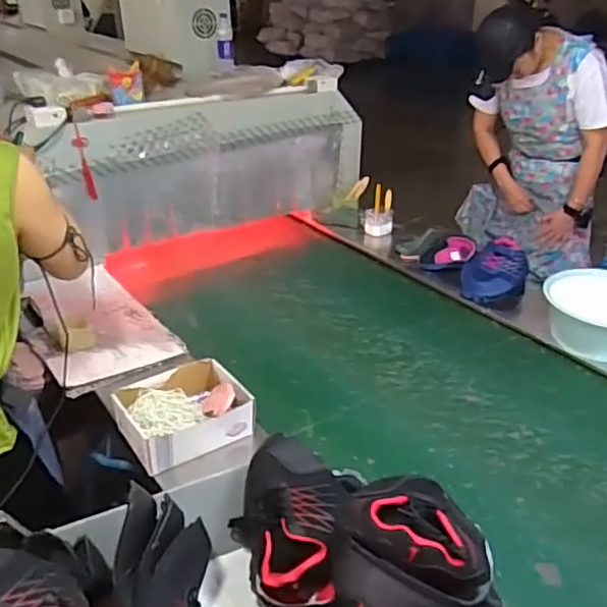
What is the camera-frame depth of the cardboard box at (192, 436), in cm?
123.6
